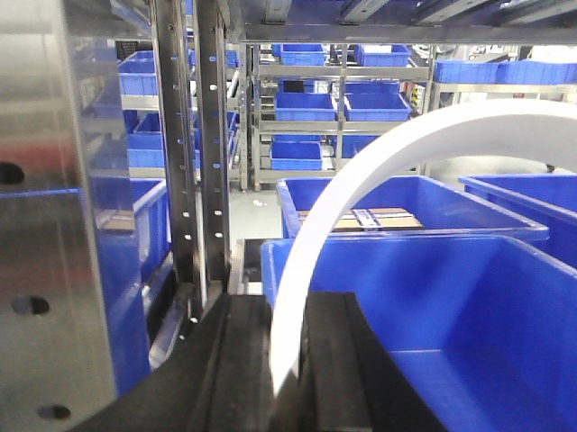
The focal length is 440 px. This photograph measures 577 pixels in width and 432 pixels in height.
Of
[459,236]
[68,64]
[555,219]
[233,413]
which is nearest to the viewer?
[233,413]

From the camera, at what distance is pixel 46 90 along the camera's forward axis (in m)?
0.14

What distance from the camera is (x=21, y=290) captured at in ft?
0.53

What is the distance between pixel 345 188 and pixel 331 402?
2.13 inches

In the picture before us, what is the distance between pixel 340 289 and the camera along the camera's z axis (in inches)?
23.20

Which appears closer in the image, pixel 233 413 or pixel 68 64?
pixel 233 413

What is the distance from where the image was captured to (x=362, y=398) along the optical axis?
0.07m

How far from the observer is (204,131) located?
0.82 meters

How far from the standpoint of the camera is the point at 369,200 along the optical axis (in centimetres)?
105.4

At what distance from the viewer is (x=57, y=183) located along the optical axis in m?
0.15

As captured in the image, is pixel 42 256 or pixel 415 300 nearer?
pixel 42 256

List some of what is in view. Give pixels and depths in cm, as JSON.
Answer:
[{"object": "pipe", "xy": [361, 172], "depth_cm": 11.0}, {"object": "blue bin", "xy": [505, 298], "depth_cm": 56.2}]

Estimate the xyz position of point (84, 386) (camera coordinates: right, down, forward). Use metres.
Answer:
(-0.091, 0.090, 0.212)

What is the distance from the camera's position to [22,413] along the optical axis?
0.23 m

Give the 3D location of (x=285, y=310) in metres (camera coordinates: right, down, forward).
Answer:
(0.002, 0.026, 0.101)

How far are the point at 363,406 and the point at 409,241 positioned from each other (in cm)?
53.0

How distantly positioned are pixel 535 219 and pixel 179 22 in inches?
27.22

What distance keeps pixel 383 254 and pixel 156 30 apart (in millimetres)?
518
